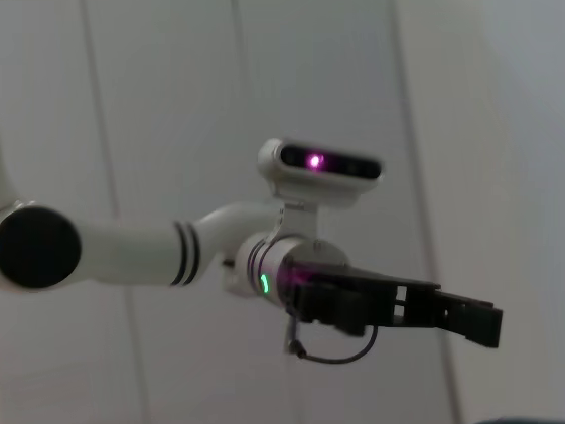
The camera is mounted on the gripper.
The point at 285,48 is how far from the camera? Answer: 150.7 centimetres.
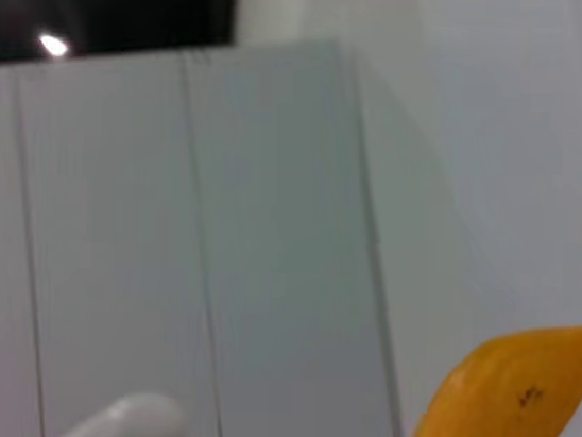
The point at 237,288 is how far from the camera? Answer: 140.0 centimetres.
